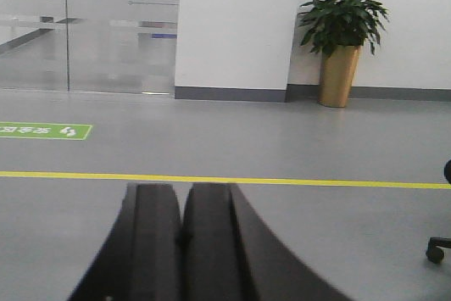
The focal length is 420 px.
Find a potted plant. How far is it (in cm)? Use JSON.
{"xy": [343, 20], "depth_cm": 324.8}
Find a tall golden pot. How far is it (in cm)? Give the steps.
Location: (337, 71)
Edges: (335, 107), (342, 46)
Span in the image = √((342 − 335)² + (107 − 46)²) = 61 px
True span ≈ 51.3 cm
Depth = focal length × true span / span in the image = 420 × 51.3 / 61 = 353.2 cm
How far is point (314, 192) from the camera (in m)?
2.096
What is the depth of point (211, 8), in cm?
337.7
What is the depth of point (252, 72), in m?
3.518
